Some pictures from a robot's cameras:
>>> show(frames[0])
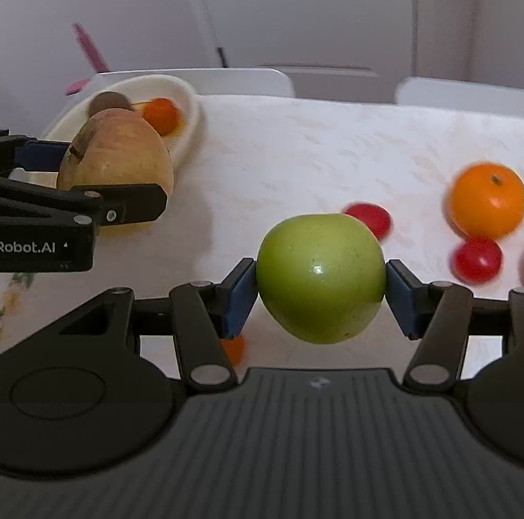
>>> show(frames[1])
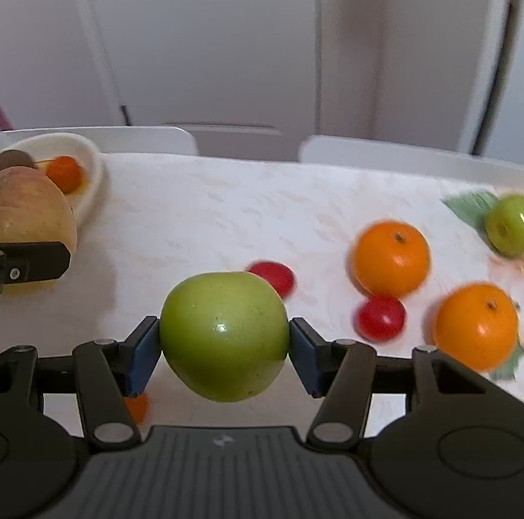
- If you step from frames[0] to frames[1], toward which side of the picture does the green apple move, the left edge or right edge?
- left edge
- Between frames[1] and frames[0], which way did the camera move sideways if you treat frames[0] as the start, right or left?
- right
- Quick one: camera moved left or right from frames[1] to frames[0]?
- left
